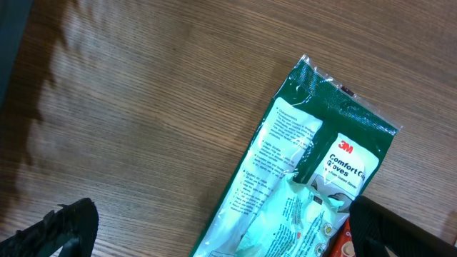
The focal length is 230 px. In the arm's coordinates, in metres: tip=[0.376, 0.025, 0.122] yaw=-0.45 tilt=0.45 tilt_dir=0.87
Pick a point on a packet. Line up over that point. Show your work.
Packet: at (289, 232)
Going straight down, the gripper lands at: (211, 159)
Error right in the image ≈ 0.065 m
Error up in the image ≈ -0.056 m
Image right, in the arm's axes = (cos(yaw), sin(yaw)) = (cos(-0.45), sin(-0.45)) = (0.900, -0.435)
Image up, in the arm's axes = (-sin(yaw), cos(yaw)) = (0.435, 0.900)
Move = error right × image right + error up × image up = 0.065 × (0.900, -0.435) + (-0.056) × (0.435, 0.900) = (0.034, -0.079) m
New position = tip + move = (0.376, 0.025) + (0.034, -0.079) = (0.410, -0.054) m
Distance to move = √(0.034² + (-0.079)²) = 0.086 m
Lined up before moving (within 0.02 m)? 0.086 ≥ 0.02, so no
